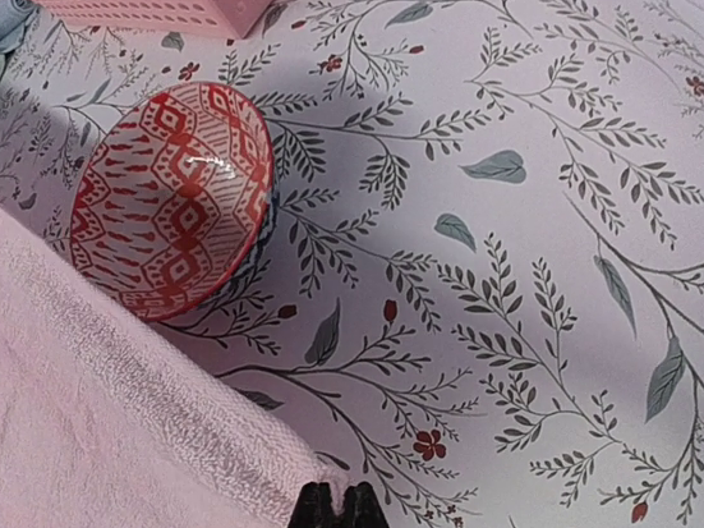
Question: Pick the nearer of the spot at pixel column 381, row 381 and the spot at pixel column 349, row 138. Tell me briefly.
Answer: The spot at pixel column 381, row 381 is closer.

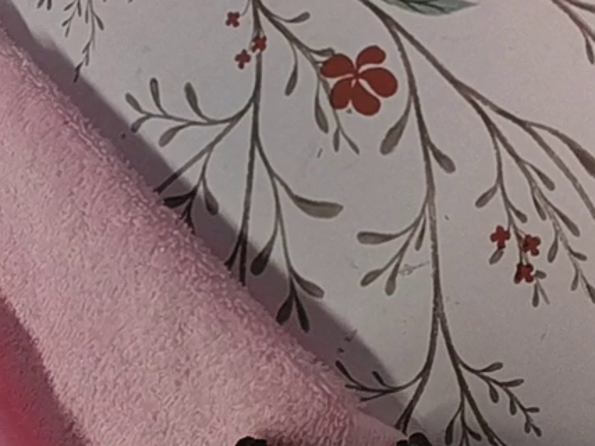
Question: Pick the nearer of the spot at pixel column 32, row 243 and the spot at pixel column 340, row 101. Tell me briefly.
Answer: The spot at pixel column 340, row 101 is closer.

